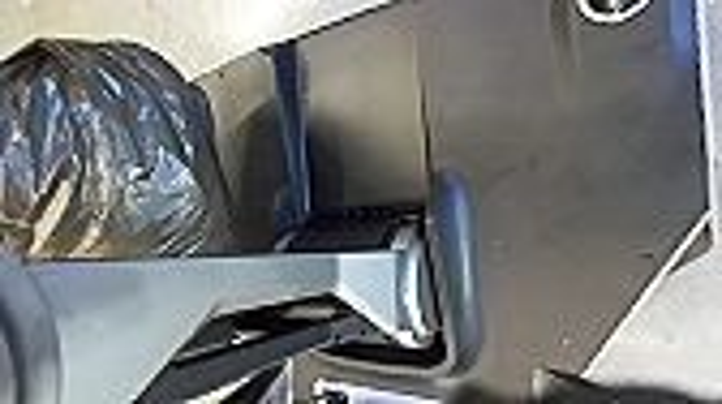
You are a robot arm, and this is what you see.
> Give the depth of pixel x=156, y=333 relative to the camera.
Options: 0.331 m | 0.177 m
0.177 m
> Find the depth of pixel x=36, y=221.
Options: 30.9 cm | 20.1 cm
30.9 cm
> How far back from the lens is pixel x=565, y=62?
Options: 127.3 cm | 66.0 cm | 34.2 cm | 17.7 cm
34.2 cm
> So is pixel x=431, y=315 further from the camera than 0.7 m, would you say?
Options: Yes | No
No
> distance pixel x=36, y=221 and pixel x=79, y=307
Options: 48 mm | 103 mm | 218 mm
218 mm
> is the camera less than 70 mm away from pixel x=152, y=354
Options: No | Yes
No
